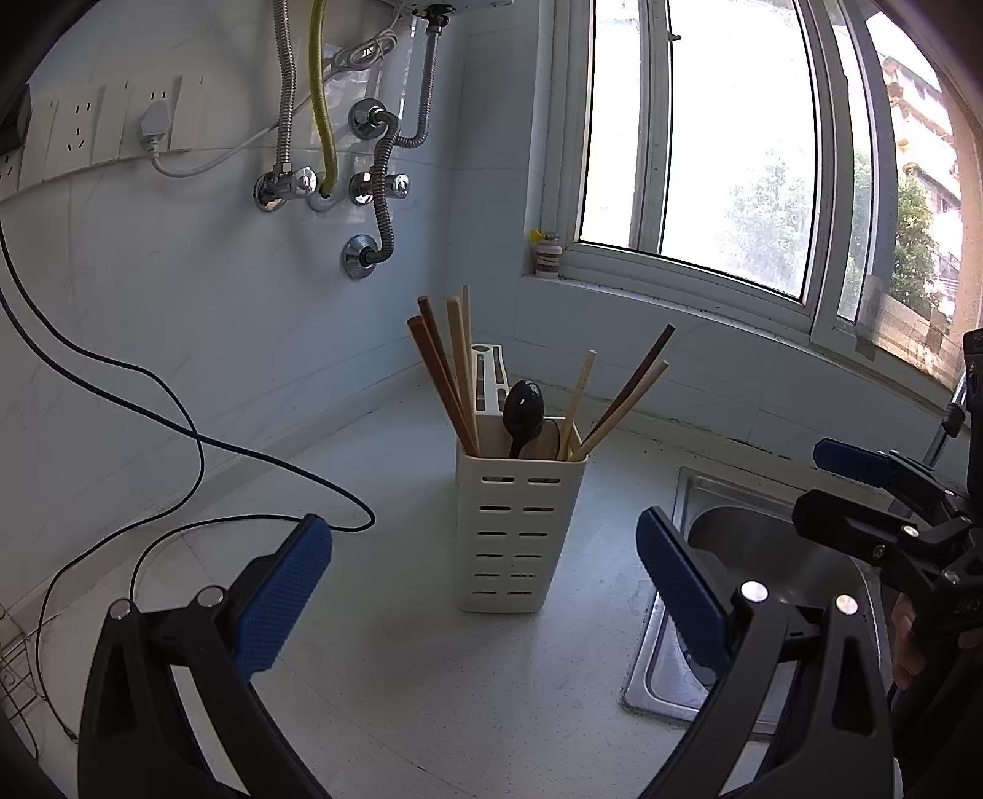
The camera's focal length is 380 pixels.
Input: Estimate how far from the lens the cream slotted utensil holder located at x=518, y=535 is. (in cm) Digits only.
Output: 25
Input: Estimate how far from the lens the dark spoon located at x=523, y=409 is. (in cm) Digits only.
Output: 25
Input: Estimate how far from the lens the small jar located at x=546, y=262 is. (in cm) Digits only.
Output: 60
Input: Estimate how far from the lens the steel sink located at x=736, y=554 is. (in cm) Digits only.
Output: 40
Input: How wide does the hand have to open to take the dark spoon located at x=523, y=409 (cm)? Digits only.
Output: 3
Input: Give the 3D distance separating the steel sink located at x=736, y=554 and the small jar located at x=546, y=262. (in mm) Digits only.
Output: 540
